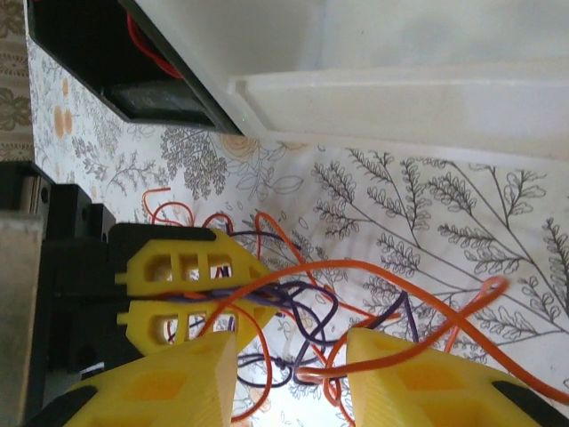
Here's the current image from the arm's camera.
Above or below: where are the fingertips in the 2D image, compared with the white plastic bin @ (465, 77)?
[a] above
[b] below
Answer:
[b] below
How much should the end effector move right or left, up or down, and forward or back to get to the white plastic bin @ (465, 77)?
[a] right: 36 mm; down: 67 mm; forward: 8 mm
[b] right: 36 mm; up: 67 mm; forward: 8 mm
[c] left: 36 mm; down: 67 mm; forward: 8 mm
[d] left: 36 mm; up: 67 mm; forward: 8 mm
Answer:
[b] right: 36 mm; up: 67 mm; forward: 8 mm
